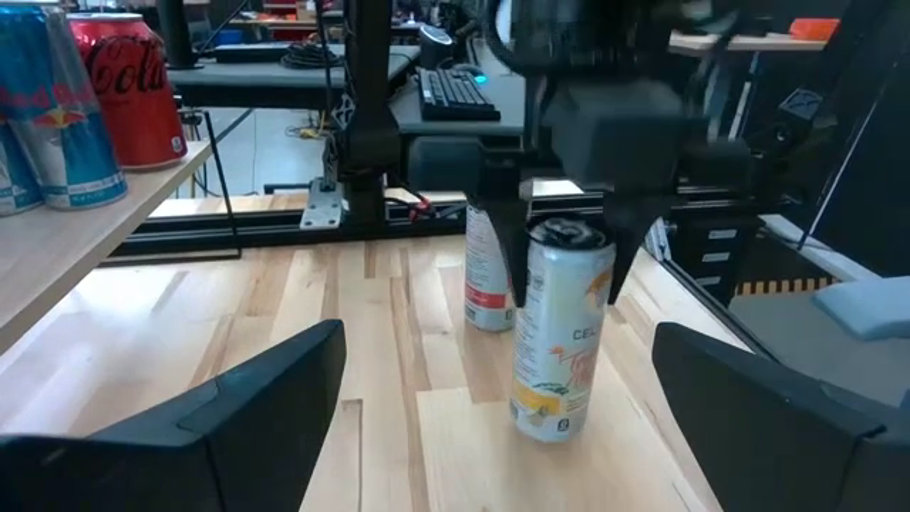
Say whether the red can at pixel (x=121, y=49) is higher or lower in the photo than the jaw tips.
The red can at pixel (x=121, y=49) is higher in the photo.
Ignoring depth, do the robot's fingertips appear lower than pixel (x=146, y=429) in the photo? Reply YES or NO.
NO.
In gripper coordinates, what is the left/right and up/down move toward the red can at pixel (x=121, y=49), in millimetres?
Go 278mm left and 89mm up.
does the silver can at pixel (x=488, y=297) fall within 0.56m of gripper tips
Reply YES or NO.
YES.
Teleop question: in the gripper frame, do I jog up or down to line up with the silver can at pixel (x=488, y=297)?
Move down.
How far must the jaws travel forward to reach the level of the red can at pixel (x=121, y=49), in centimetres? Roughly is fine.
Estimated 30cm.
